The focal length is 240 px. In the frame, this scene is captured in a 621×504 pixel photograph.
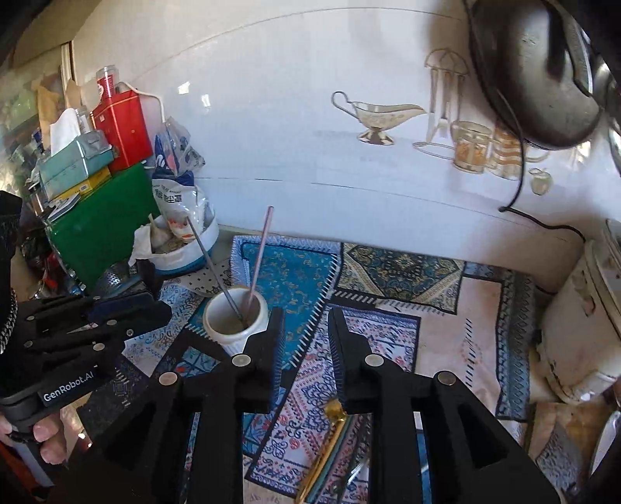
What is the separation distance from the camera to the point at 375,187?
0.356 m

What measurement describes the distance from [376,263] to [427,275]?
0.100 m

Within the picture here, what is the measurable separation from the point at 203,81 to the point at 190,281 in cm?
38.5

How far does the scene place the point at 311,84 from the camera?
279mm

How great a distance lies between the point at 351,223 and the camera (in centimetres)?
41.8

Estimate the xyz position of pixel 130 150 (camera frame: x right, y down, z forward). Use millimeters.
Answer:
(-400, -245, 406)

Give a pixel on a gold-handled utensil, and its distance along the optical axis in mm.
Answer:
[329,439], 244 mm

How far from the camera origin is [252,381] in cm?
6.8

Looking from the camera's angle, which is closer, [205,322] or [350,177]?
[205,322]

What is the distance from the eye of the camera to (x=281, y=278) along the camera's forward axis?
46.6cm

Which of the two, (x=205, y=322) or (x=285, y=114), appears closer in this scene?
(x=205, y=322)

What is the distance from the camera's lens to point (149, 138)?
0.443 meters

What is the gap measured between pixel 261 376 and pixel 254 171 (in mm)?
408

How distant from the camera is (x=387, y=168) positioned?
32.6 centimetres

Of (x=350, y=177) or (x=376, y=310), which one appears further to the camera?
(x=376, y=310)

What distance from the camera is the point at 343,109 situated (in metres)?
0.291

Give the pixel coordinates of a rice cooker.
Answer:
(582, 328)

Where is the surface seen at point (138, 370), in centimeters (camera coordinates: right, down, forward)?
(-29.8, 20.7, 32.0)

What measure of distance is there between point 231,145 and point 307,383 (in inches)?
16.53
